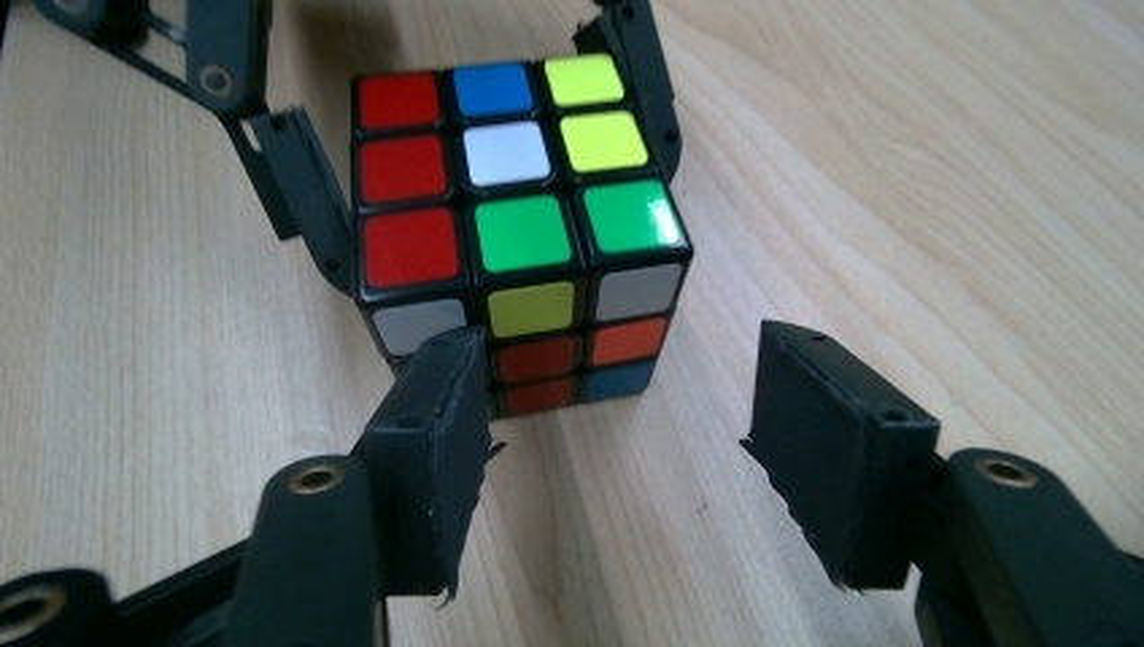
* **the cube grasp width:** 0.047 m
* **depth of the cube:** 0.086 m
